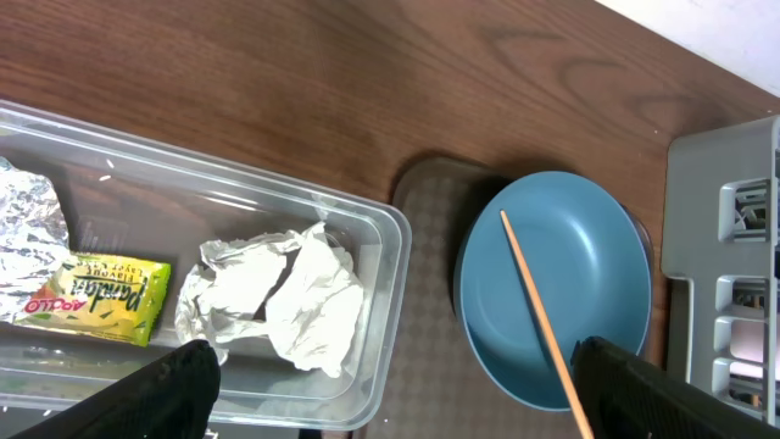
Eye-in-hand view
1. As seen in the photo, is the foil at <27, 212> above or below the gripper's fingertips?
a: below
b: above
b
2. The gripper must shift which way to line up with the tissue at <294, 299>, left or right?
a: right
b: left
b
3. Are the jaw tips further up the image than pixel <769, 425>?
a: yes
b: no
a
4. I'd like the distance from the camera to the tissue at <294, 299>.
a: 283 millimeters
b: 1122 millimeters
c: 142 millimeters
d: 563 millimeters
a
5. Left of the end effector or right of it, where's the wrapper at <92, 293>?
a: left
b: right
a
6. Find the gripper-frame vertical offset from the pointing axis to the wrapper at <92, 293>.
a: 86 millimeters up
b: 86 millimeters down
b
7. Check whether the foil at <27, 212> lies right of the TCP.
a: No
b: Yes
a
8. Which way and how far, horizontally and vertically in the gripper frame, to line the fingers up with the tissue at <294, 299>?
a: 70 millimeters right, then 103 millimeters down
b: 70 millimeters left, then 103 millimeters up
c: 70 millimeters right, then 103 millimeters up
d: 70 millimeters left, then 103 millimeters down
d
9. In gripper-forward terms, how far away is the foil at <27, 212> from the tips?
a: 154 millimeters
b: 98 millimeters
a
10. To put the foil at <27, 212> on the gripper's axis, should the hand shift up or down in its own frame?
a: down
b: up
a
